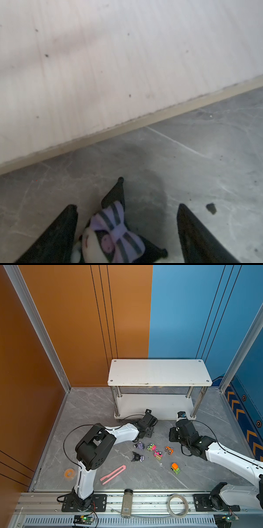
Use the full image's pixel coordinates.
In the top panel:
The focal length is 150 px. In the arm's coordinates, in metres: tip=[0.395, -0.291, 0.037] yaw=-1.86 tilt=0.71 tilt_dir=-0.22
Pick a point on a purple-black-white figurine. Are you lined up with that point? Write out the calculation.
Purple-black-white figurine: pixel (115, 237)
Where the gripper would land if it went straight down: (125, 214)
Gap right in the image ~ -0.005 m
Gap up in the image ~ -0.008 m
Image right, in the arm's axes = (cos(yaw), sin(yaw)) = (cos(-1.86), sin(-1.86)) = (-0.285, -0.958)
Image up, in the arm's axes = (-sin(yaw), cos(yaw)) = (0.958, -0.285)
Move = gap right * image right + gap up * image up = -0.005 * (-0.285, -0.958) + (-0.008) * (0.958, -0.285) = (-0.006, 0.007) m
Goal = tip + move = (0.395, -0.291) + (-0.006, 0.007) = (0.389, -0.284) m
Distance to move = sqrt((-0.006)**2 + 0.007**2) = 0.009 m
Lined up (within 0.02 m)? 0.009 < 0.02, so yes
